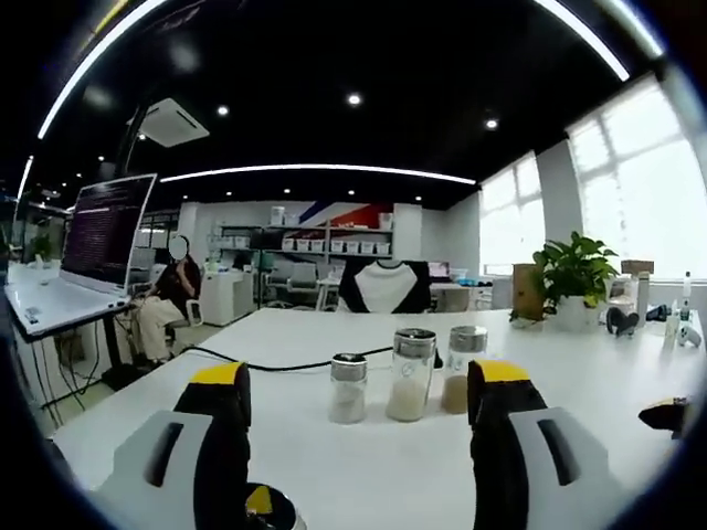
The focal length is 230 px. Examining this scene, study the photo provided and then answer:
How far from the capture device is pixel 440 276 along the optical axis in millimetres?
3261

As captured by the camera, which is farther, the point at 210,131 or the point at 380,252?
the point at 380,252

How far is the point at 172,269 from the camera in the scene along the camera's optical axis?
5.288ft

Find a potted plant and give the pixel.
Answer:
[573,278]

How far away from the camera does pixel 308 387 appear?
343 mm

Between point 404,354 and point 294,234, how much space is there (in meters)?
5.217

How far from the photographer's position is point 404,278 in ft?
3.813

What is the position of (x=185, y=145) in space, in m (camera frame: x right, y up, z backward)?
(-2.974, 1.982, -2.693)

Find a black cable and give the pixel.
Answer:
(268, 369)

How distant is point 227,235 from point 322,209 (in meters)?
2.350

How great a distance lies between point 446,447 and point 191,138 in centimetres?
357.3

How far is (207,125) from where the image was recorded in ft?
7.141

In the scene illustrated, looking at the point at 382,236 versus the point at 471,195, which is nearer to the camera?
the point at 471,195

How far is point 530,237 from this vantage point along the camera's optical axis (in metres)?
2.604

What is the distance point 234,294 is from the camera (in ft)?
10.838

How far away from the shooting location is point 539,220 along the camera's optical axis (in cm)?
239.8

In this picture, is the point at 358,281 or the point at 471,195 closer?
the point at 358,281

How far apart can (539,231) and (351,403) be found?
3.266m

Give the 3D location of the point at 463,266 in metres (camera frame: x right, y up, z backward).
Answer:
(2.183, -0.086, -4.632)
